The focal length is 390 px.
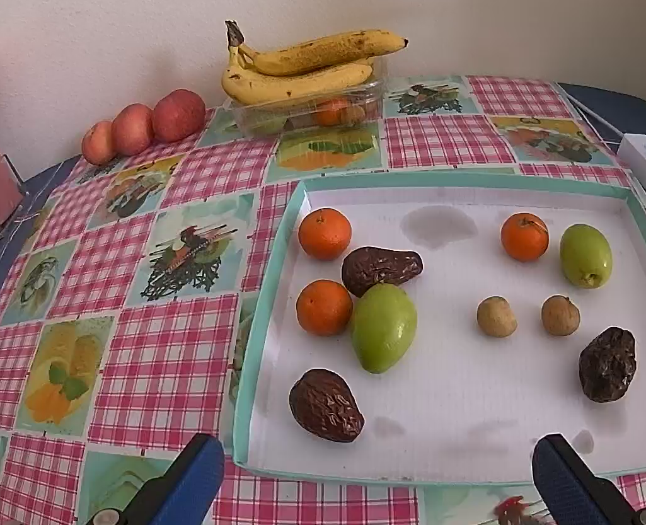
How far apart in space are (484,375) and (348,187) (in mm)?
188

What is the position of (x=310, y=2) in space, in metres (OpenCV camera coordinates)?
(-0.031, -0.364, 0.450)

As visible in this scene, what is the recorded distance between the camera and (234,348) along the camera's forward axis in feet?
0.877

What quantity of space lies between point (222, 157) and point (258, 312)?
10.22 inches

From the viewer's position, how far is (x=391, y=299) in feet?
0.726

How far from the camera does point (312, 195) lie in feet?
1.095

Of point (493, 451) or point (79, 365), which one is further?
point (79, 365)

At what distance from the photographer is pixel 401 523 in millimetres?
168

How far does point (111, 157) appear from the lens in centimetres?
55.1

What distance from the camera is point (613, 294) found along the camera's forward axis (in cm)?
22.6

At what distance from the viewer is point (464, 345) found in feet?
0.748

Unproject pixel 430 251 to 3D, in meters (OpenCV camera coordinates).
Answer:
(0.080, -0.010, 0.283)

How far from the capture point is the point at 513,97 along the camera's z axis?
43.9cm

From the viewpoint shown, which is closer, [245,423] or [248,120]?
[245,423]

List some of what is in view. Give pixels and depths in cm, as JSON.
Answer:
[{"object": "smaller green fruit", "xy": [586, 256], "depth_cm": 21.8}, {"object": "large green mango", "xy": [382, 326], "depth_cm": 21.4}]

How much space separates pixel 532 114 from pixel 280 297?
381mm

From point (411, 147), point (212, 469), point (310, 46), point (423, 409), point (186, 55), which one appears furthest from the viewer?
point (186, 55)

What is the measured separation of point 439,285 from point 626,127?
1.290 ft
